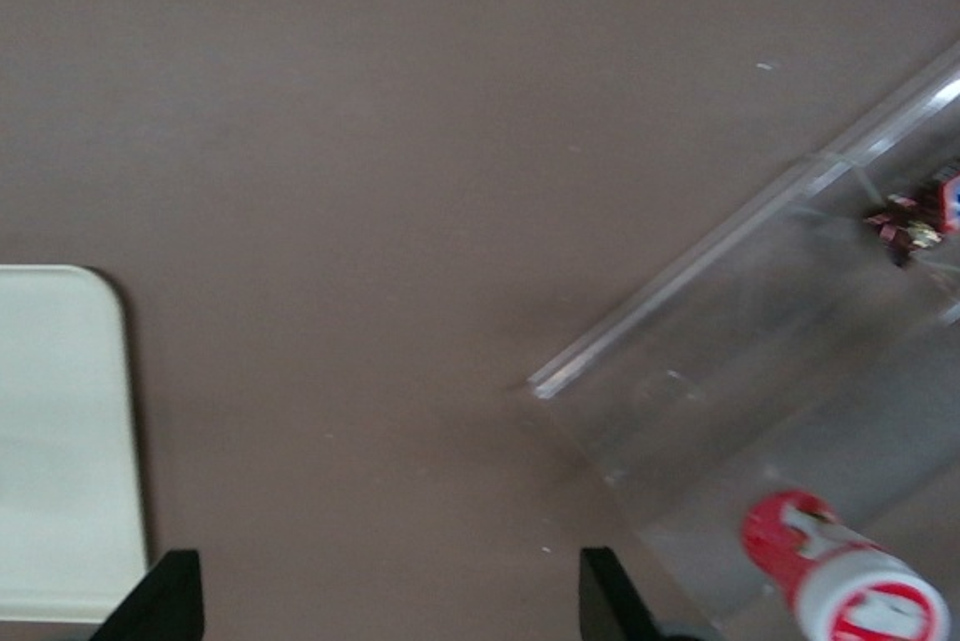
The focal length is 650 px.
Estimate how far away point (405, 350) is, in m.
0.436
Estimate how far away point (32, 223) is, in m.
0.425
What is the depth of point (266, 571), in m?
0.474
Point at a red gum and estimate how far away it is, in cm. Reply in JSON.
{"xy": [845, 584], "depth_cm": 27.5}
